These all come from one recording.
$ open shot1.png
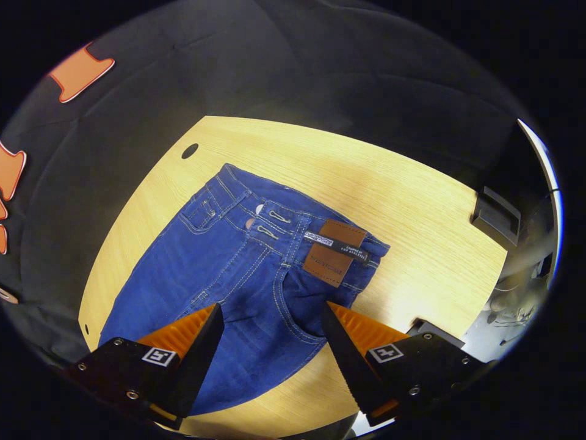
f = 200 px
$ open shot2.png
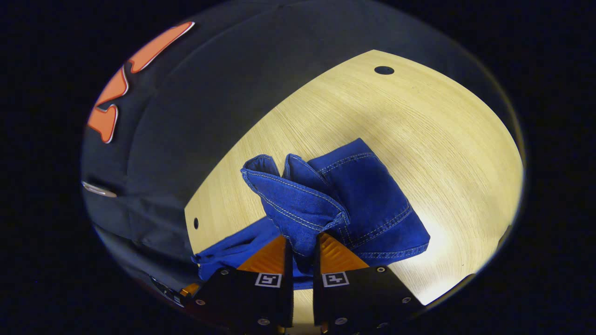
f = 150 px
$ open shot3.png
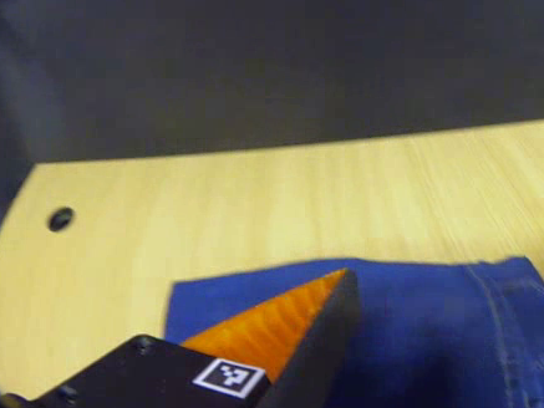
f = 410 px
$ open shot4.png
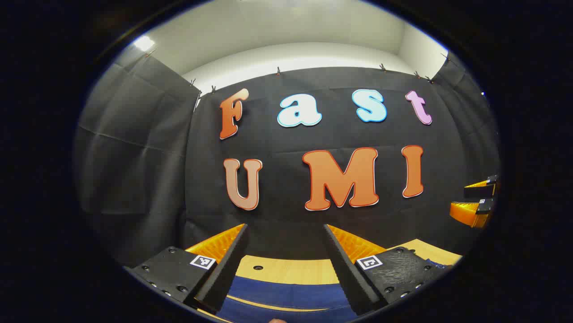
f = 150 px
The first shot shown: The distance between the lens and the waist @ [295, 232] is 192mm.
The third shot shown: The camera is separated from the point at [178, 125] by 530mm.
